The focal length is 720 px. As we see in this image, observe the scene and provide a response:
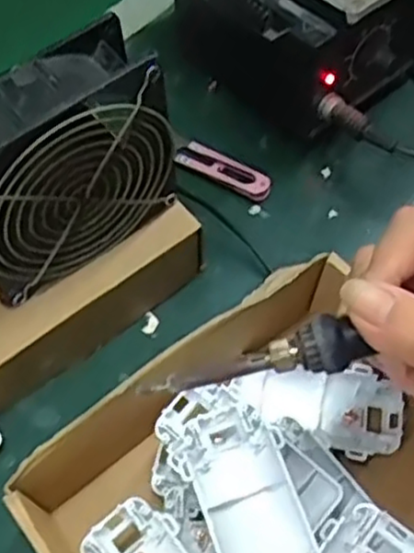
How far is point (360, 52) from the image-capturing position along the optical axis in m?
0.485

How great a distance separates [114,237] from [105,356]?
0.079 m

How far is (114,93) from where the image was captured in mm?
333

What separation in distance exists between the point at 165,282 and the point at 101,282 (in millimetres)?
49

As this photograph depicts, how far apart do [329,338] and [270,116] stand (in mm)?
286

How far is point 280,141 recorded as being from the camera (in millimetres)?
528

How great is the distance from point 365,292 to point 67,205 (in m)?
0.166

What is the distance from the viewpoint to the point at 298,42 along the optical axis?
17.92 inches

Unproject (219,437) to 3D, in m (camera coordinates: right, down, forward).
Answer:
(0.006, 0.083, 0.374)

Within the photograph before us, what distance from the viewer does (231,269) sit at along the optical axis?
1.543 ft

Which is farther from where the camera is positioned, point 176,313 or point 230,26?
point 230,26

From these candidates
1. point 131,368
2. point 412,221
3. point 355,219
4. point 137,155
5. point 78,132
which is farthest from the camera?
point 355,219

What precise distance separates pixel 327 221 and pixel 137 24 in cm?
24.2

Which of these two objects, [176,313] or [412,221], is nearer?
[412,221]

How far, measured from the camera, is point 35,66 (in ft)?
1.075

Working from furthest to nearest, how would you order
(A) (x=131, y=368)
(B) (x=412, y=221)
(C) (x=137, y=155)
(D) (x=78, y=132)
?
(A) (x=131, y=368), (C) (x=137, y=155), (D) (x=78, y=132), (B) (x=412, y=221)

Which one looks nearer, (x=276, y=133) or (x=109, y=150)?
(x=109, y=150)

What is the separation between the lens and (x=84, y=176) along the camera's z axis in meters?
0.356

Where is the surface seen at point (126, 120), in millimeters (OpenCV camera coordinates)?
(-39, -75, 344)

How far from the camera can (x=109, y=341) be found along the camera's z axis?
17.39 inches

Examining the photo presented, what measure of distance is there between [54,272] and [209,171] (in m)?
0.152

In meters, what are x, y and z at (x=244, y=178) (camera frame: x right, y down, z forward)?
(0.026, -0.068, 0.499)

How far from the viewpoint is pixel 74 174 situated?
35.1 centimetres
